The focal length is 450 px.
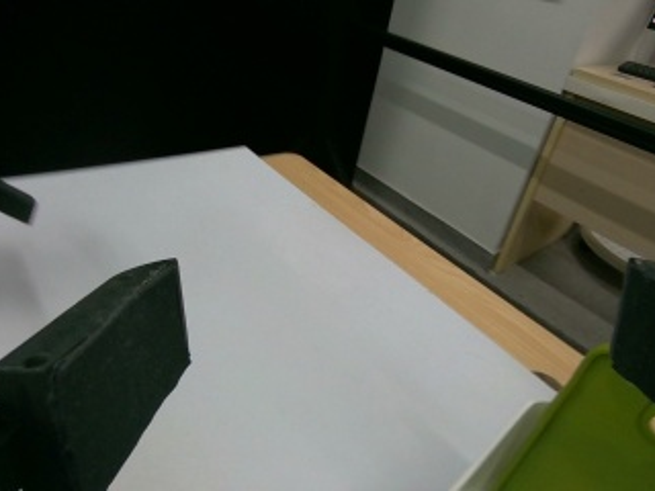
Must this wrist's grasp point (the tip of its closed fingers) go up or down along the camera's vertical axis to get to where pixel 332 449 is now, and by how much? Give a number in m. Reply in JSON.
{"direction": "down", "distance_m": 0.141}

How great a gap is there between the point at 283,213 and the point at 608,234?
117.1 centimetres

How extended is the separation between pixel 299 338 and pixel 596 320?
146.7 centimetres

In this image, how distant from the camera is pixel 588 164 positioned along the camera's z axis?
129.6 cm

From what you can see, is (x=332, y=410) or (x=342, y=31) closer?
(x=332, y=410)

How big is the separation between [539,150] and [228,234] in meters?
1.193

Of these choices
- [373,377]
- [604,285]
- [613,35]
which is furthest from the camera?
[604,285]

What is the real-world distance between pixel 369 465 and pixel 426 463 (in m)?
0.043

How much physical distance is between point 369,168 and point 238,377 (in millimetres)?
1714

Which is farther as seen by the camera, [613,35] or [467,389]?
[613,35]

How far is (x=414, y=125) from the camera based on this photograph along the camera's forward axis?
1727mm

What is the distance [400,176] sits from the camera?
73.27 inches

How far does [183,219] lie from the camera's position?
53.8 centimetres

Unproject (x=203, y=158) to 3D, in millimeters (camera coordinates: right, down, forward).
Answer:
(-184, -130, 679)

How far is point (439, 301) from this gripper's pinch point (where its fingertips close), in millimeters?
381

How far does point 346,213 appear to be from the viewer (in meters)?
0.633

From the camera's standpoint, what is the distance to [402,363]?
1.302 feet

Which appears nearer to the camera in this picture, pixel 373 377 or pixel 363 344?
pixel 373 377

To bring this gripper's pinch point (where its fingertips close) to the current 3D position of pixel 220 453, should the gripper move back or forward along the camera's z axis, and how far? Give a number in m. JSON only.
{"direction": "forward", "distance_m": 0.197}

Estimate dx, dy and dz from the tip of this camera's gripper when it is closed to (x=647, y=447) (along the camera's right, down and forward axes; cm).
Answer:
(11.2, 7.4, 5.7)

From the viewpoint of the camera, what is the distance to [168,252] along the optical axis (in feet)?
1.583

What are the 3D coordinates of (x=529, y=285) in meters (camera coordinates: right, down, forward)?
(0.753, 0.149, 1.610)

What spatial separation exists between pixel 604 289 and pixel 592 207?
0.509m

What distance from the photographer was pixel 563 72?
1.244 meters

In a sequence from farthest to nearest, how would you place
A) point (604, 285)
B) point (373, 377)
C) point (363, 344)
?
point (604, 285) > point (363, 344) > point (373, 377)

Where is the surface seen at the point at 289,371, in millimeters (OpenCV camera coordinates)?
(-31, 105, 373)

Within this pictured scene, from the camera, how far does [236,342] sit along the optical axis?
393 mm
